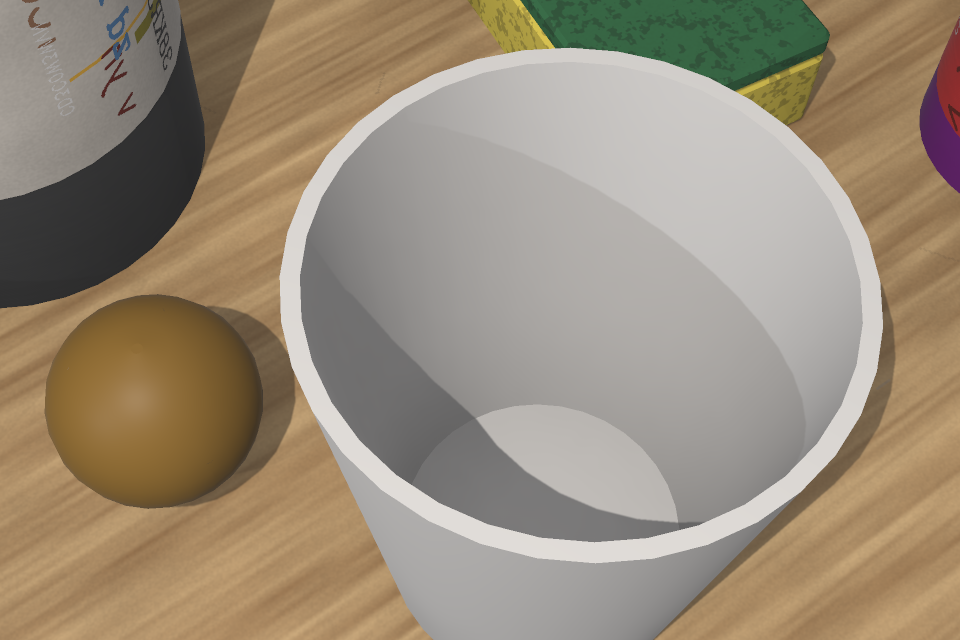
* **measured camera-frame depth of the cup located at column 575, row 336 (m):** 0.298
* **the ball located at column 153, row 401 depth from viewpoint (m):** 0.275
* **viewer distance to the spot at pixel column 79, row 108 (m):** 0.289
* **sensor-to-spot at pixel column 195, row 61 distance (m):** 0.369
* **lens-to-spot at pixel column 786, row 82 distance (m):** 0.344
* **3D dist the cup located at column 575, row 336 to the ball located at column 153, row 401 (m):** 0.084
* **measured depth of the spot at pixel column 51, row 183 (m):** 0.300
